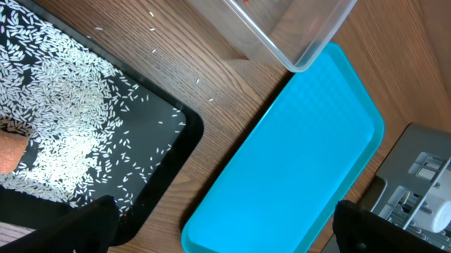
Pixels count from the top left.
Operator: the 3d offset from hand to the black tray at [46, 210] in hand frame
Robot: 7.7 in left / 4.7 in down / 4.4 in forward
